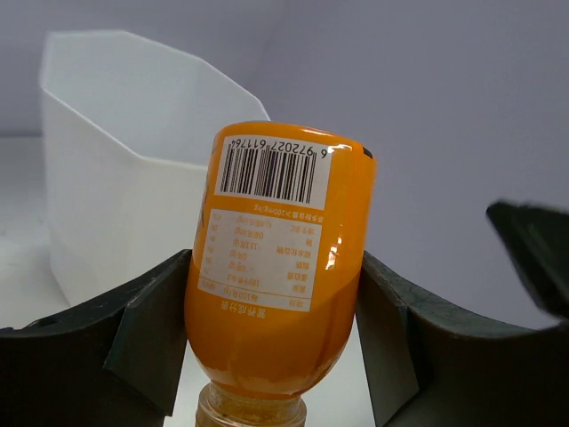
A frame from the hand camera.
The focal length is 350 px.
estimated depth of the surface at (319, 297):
10.7cm.
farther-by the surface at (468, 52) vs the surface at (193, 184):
21.1cm.
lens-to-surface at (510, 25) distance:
45.6cm.
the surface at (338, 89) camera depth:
64.6cm.
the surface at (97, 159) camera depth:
25.7cm.
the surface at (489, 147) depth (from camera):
50.4cm.
